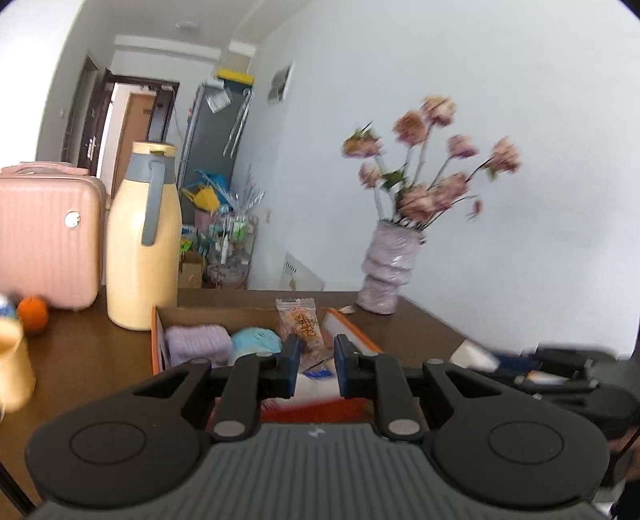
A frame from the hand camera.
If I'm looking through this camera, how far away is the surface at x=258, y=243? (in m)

approx. 2.14 meters

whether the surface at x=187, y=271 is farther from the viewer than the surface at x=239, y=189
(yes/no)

no

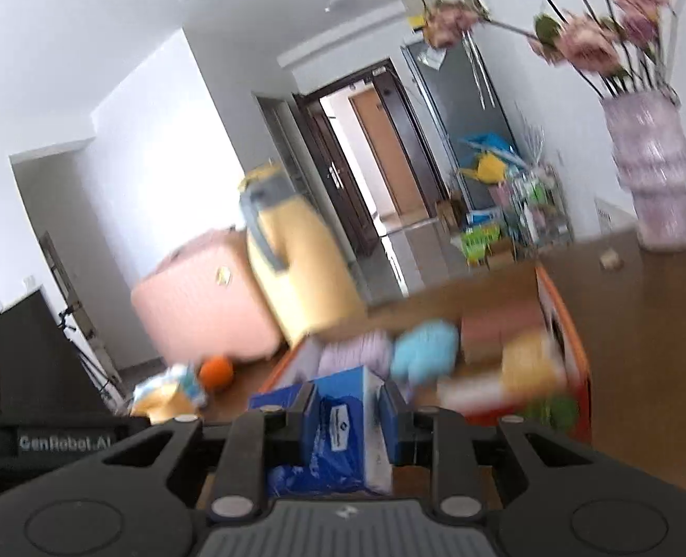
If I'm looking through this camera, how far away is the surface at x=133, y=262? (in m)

approx. 3.39 meters

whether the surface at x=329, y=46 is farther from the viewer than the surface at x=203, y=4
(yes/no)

yes

